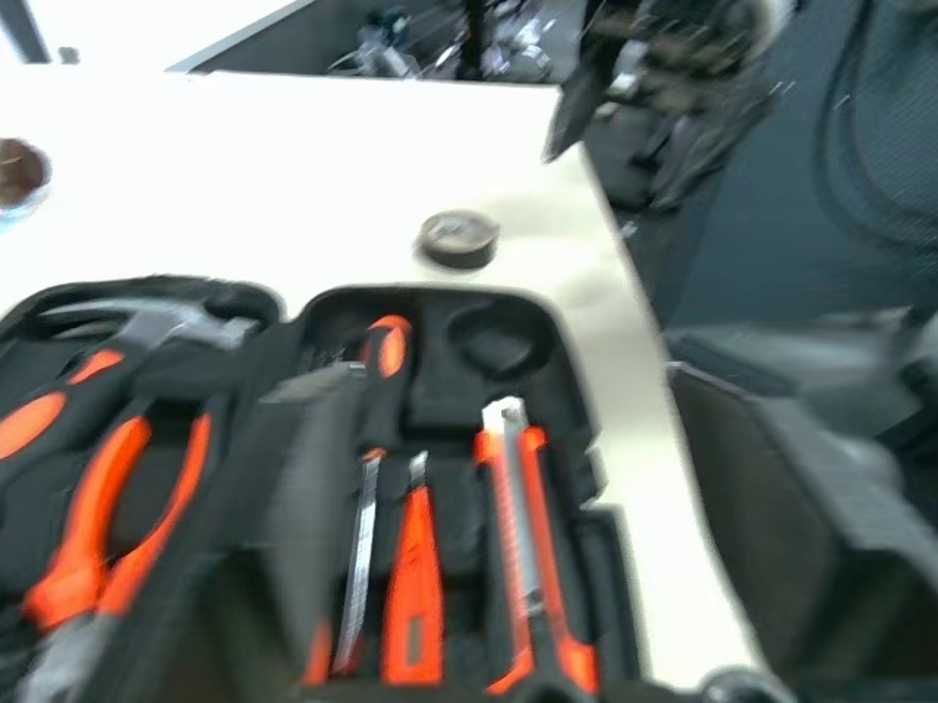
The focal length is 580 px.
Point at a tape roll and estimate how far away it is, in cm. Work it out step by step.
Pixel: (459, 237)
Edges: (418, 240), (496, 240)
Span in the image = 496 - 418 = 78 px
Physical span: about 5.2 cm
Depth = focal length * physical span / span in the image = 580 * 5.2 / 78 = 38.7 cm
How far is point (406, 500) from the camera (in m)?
0.235
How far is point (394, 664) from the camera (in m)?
0.190
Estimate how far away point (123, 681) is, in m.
0.054
